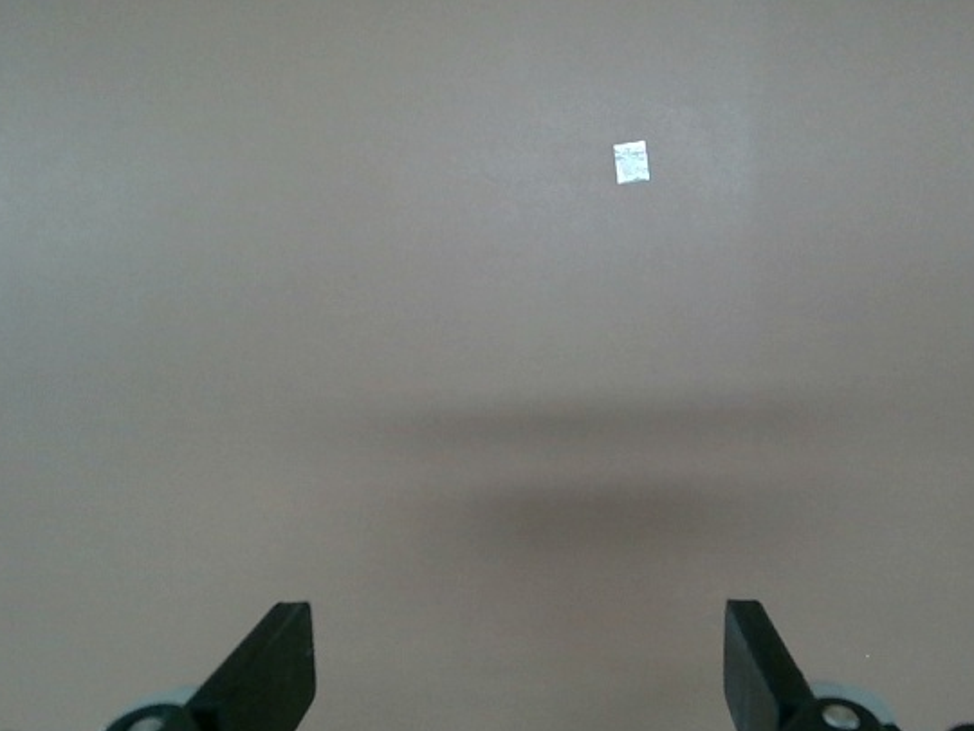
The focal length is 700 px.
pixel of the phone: no phone visible
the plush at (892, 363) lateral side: can't see any plush
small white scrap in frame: yes
